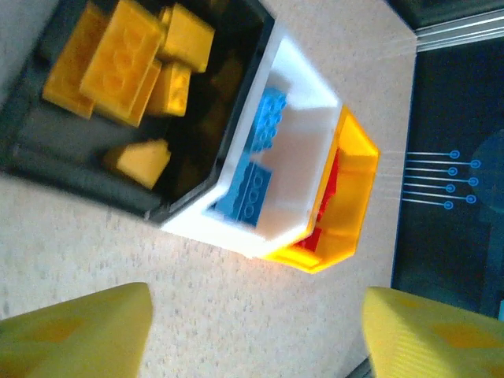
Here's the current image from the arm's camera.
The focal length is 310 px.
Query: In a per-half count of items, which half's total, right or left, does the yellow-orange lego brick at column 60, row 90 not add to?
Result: Right
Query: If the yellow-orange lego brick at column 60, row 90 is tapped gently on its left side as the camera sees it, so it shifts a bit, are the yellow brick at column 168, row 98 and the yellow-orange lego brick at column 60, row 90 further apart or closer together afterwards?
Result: Closer together
